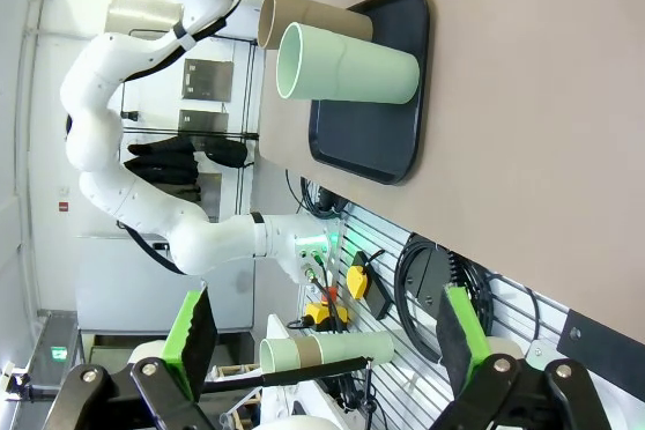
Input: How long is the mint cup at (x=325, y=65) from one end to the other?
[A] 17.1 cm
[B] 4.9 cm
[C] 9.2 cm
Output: [A] 17.1 cm
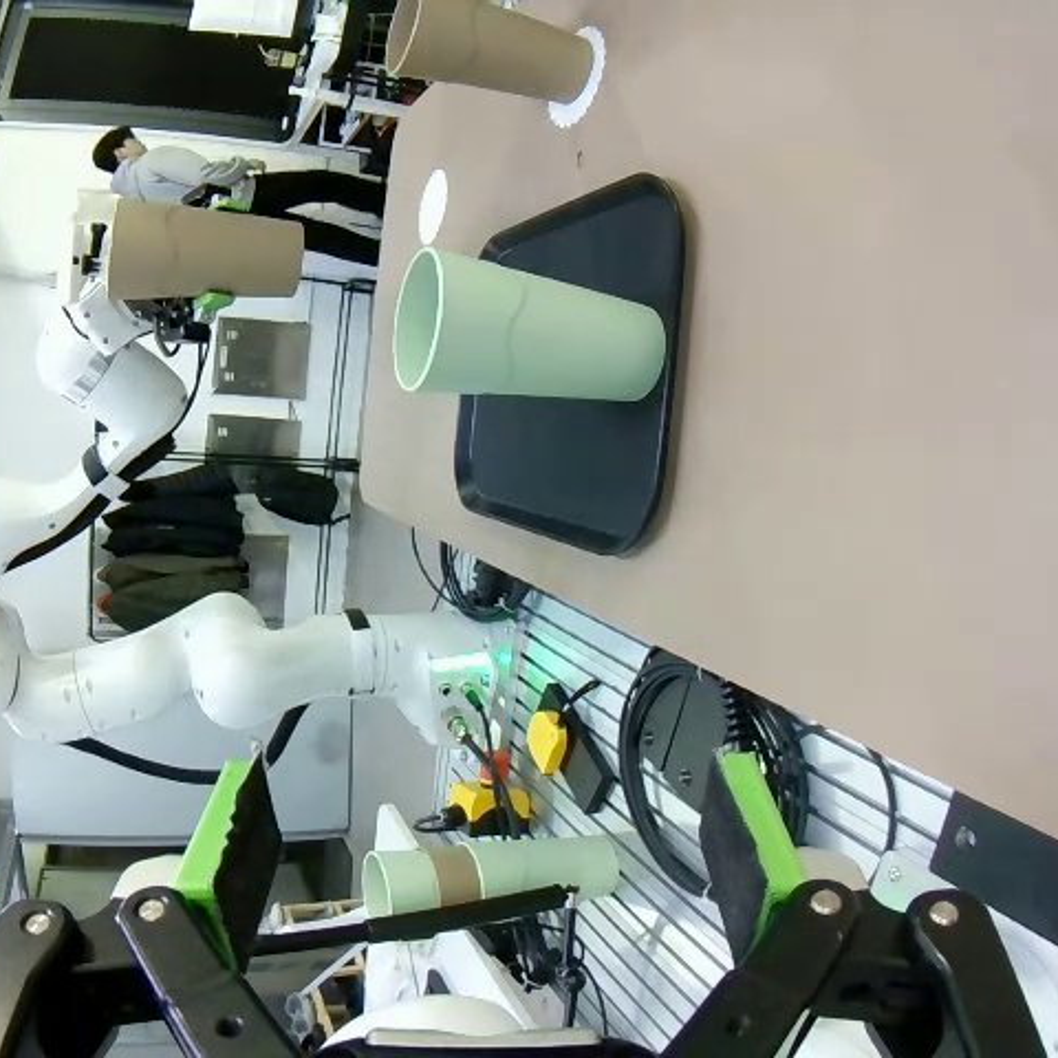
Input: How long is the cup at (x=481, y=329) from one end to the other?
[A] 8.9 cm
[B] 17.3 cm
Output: [B] 17.3 cm
